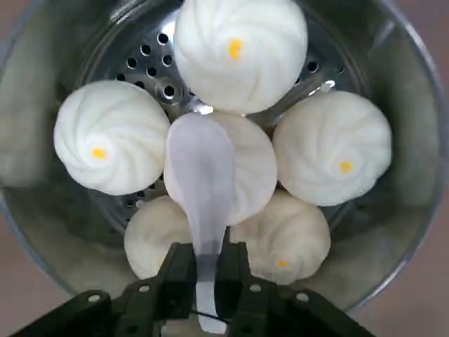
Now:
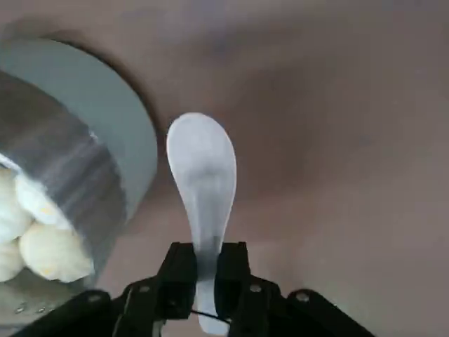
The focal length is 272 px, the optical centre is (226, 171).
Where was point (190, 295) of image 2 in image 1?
on the gripper
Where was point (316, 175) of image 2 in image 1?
out of view
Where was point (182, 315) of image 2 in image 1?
on the gripper
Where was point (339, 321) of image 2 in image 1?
on the gripper
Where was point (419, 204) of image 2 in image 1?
out of view
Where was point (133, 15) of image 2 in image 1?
out of view
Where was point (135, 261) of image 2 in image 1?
hidden
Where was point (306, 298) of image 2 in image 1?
on the gripper
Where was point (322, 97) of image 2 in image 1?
out of view
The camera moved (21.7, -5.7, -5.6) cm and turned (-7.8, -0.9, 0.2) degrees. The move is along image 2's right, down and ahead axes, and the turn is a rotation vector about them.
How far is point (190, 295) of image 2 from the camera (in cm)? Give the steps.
Match in image 1: it moves with the camera, so can't triangulate
Depth ~ 10.8 cm
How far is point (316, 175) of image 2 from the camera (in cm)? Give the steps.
Match in image 1: out of view, so can't triangulate
Depth ~ 40.4 cm
